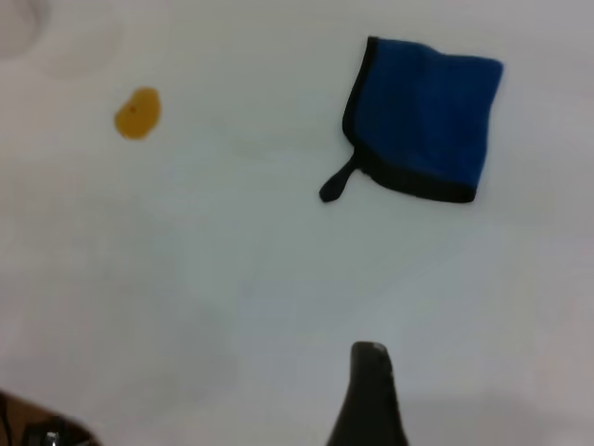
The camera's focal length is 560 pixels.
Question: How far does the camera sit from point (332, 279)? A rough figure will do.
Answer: 0.43 m

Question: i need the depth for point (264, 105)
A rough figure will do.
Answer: 0.49 m

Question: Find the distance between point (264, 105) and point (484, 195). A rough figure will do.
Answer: 0.19 m

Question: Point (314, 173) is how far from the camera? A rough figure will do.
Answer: 0.46 m

